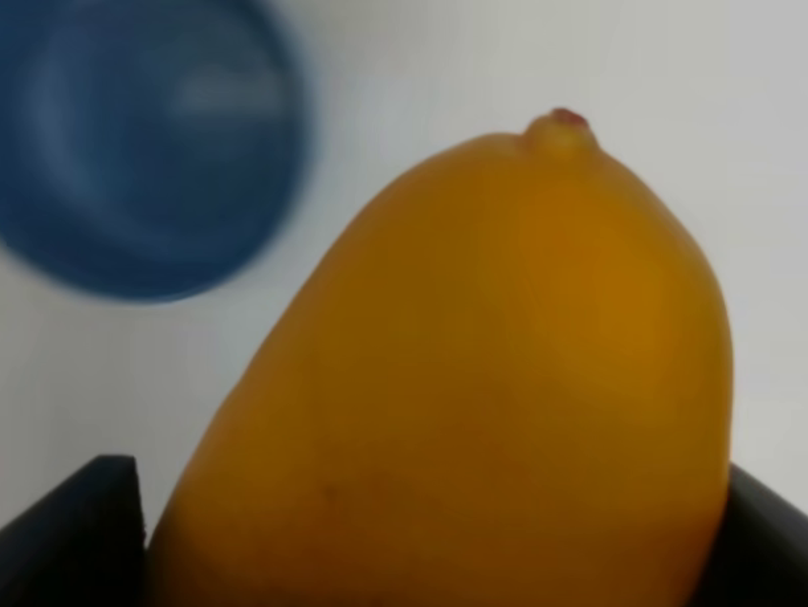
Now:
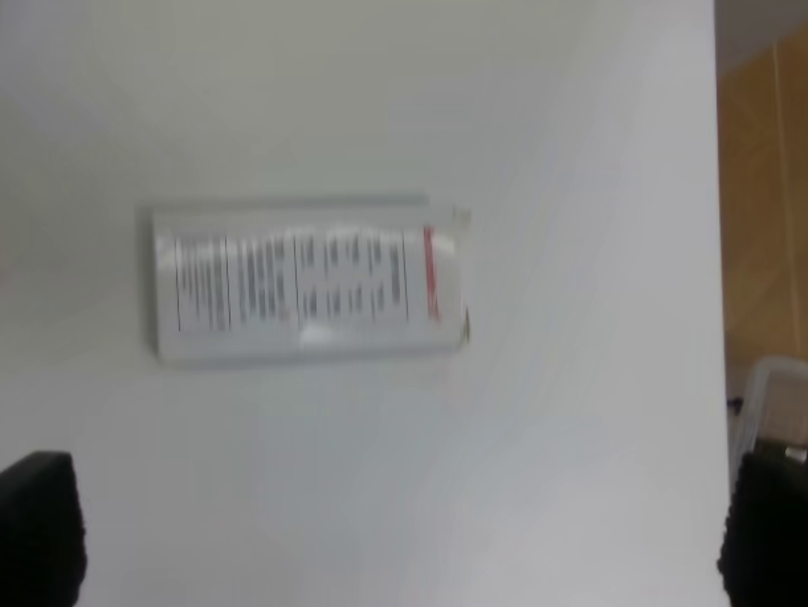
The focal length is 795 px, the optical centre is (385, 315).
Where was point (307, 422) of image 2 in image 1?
out of view
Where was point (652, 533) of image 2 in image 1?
out of view
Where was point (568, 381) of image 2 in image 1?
out of view
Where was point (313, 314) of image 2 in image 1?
out of view
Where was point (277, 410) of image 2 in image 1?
out of view
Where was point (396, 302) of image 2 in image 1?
out of view
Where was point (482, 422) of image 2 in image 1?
out of view
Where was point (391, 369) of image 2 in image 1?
out of view
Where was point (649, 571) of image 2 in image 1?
out of view
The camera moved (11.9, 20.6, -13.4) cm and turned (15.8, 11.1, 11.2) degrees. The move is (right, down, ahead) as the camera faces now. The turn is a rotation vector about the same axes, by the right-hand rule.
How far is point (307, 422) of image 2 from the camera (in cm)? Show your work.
Same point in image 1: out of view, so can't triangulate
Depth by eye ≈ 41.3 cm
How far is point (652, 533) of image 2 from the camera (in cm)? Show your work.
Same point in image 1: out of view, so can't triangulate
Depth by eye ≈ 43.3 cm
